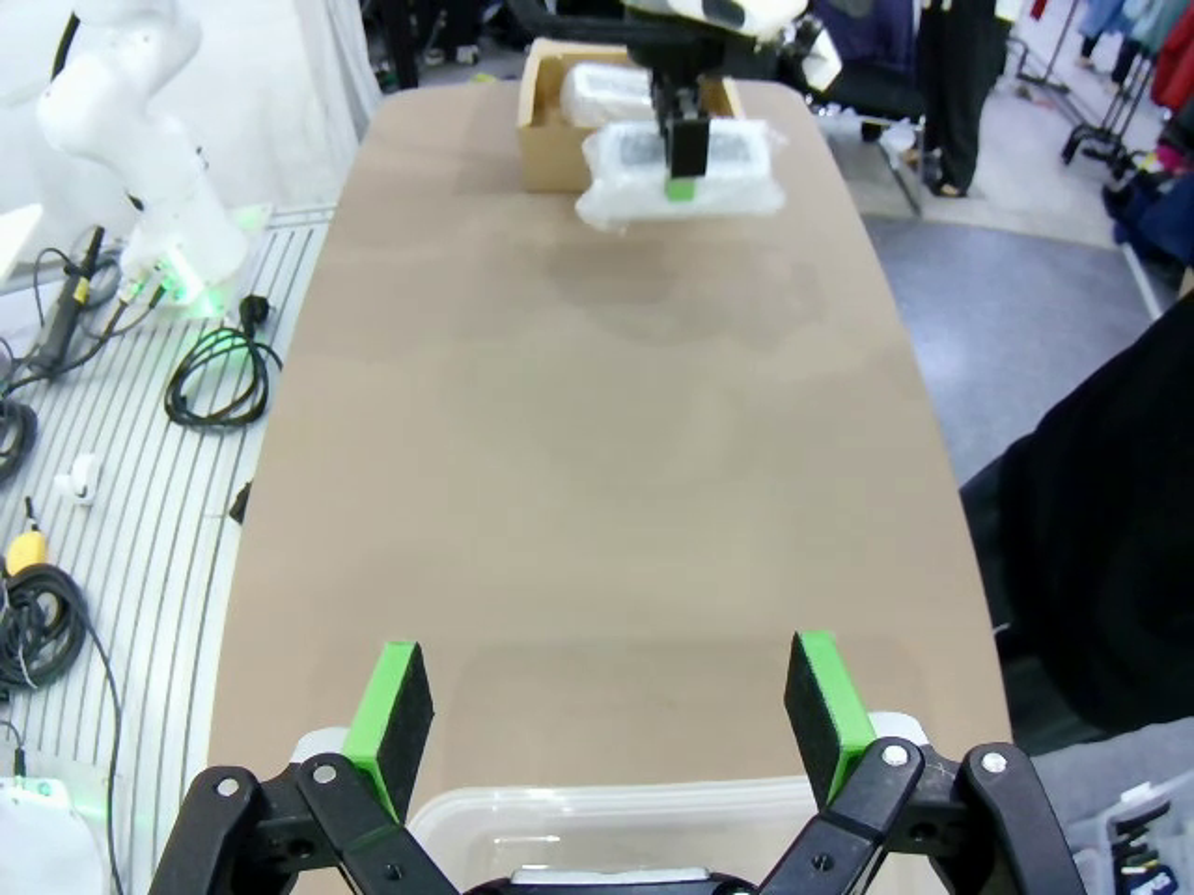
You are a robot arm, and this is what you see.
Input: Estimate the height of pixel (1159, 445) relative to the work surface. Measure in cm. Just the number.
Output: 9.9
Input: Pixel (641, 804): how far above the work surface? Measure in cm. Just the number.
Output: 9.1
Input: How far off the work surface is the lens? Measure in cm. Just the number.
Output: 46.3
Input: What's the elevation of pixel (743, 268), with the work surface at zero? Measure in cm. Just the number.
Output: 0.0
